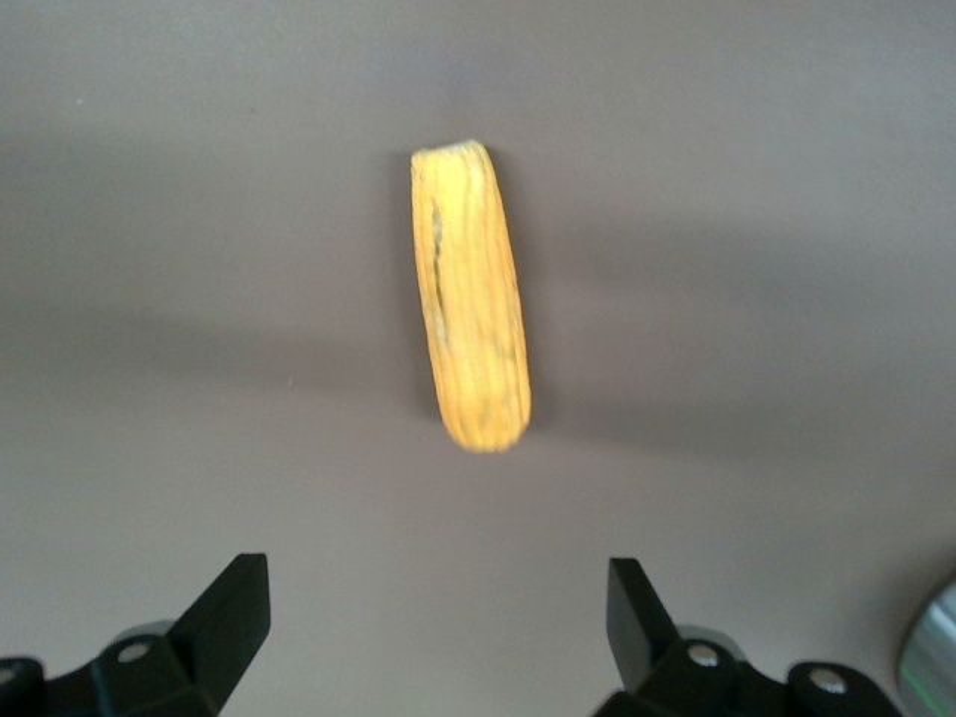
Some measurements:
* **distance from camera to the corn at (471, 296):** 27.3 cm.
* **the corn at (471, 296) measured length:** 15.4 cm.
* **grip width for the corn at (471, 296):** 4.8 cm.
